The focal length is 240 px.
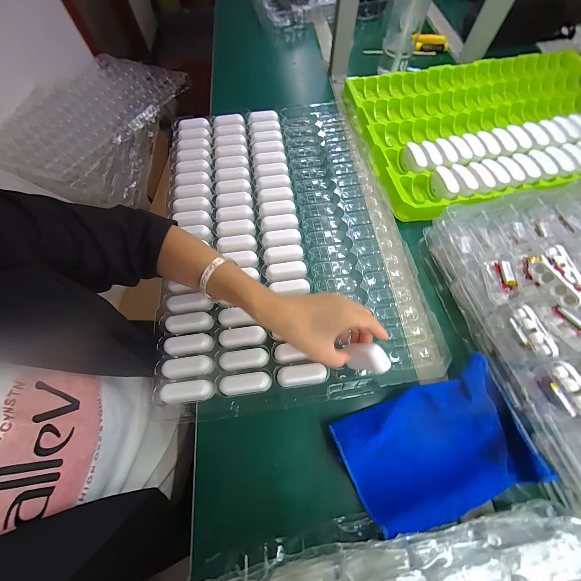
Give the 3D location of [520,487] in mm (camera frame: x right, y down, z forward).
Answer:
(267, 229, 285)

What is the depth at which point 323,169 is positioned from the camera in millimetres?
485

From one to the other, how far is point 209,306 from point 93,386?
160mm

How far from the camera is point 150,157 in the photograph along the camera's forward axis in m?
0.92

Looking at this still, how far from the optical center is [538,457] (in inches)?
10.52

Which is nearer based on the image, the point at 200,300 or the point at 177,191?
the point at 200,300

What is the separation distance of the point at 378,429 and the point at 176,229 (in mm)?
351

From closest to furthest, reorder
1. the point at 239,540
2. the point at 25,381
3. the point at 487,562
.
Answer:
the point at 25,381 → the point at 487,562 → the point at 239,540

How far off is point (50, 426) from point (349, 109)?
685 mm

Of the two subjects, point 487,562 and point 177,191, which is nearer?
point 487,562

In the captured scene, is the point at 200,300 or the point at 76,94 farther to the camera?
the point at 76,94

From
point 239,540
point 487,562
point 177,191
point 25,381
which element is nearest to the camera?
point 25,381

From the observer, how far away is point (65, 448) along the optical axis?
0.662 ft

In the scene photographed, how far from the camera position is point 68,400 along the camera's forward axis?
0.21 meters

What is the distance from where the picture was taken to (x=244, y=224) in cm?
40.9

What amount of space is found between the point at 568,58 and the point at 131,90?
1.25 metres

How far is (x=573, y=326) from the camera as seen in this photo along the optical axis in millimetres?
291

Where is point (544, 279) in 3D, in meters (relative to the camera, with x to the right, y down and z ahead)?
(0.311, -0.014, 0.300)

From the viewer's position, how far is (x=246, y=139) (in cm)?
49.7

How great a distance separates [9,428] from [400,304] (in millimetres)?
420

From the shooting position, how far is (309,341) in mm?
256

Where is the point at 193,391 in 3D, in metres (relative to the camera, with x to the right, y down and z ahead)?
(-0.122, 0.126, 0.307)

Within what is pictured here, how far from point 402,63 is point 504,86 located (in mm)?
249
